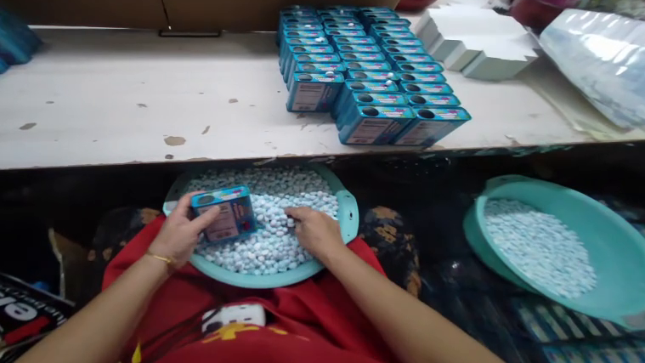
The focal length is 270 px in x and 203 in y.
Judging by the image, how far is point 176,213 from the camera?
1.162ft

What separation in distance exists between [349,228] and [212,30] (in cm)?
65.1

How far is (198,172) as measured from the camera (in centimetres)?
48.1

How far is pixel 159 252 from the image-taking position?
1.039ft

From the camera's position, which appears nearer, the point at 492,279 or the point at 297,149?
the point at 297,149

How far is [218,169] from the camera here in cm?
48.7

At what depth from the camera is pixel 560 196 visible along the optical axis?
0.744m

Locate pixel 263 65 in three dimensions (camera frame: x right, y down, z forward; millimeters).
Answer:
(-123, -331, 509)

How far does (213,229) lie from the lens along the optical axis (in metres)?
0.390

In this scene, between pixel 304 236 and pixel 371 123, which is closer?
pixel 371 123

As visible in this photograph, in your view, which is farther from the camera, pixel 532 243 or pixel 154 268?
pixel 532 243

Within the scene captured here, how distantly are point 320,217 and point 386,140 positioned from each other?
0.193 meters

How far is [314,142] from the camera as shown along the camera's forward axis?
44.1 cm

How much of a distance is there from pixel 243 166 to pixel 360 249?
0.264 meters

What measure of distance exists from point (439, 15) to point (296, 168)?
0.621 m

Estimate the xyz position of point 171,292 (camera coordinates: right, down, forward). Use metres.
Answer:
(-0.214, 0.202, 0.398)

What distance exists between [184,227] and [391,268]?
302mm

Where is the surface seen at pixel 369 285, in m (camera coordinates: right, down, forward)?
(0.047, 0.148, 0.362)

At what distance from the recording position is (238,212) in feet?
1.276

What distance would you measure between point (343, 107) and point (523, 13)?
812 mm

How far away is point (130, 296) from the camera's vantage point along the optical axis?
28.3cm

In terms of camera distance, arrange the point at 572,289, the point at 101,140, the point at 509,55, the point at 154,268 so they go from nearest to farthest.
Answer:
the point at 154,268
the point at 101,140
the point at 509,55
the point at 572,289

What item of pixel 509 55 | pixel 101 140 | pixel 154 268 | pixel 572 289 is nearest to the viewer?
pixel 154 268
